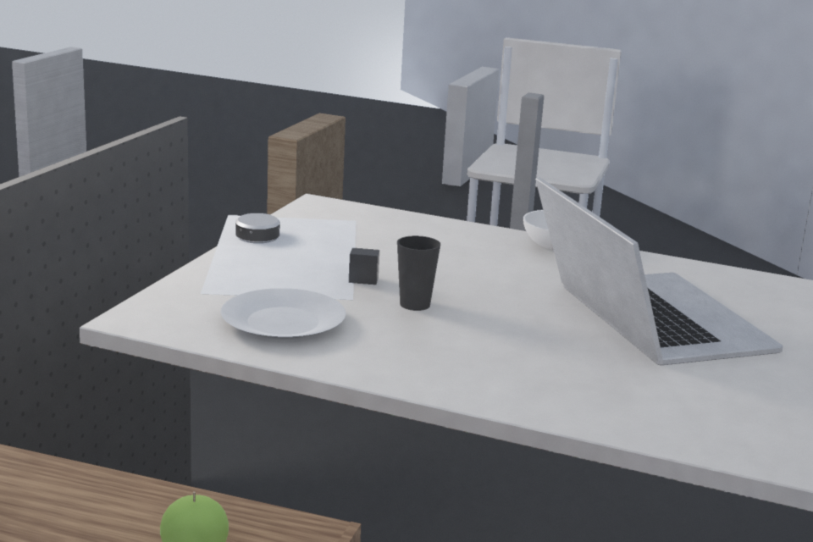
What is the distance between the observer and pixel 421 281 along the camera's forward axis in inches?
78.43

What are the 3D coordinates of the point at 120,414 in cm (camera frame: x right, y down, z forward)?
(-62.1, 31.2, 261.3)

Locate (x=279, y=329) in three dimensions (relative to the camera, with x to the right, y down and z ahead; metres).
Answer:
(-0.201, 0.093, 1.901)

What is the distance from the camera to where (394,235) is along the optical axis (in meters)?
2.369

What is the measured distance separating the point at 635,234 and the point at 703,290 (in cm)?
287.2

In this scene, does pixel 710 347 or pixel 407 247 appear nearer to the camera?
pixel 710 347

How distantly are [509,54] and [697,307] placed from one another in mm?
2410

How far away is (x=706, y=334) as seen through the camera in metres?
1.957

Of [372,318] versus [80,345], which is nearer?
[372,318]

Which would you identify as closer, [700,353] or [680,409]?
[680,409]

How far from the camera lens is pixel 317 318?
6.400ft

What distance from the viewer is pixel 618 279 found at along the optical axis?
1.878 meters

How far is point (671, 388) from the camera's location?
1789 millimetres

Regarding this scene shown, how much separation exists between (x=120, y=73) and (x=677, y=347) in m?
6.070

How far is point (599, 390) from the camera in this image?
176.8cm

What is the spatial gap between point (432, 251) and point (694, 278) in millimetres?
560

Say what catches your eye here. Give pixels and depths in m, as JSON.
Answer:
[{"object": "laptop", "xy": [623, 294], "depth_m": 1.882}, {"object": "cup", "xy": [417, 270], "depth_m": 1.982}]

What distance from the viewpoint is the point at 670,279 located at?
219.1 centimetres
